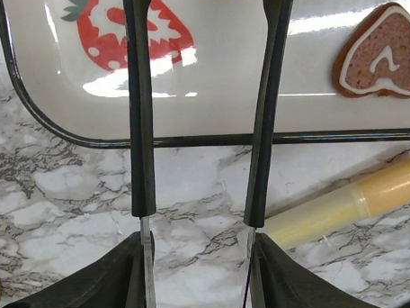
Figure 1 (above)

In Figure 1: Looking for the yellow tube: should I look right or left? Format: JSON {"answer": "right"}
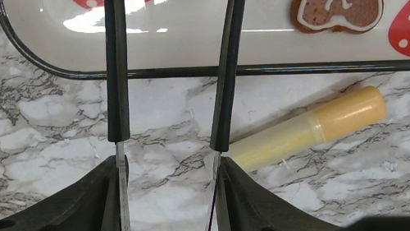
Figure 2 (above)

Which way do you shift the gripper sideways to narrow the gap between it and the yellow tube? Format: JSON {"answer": "right"}
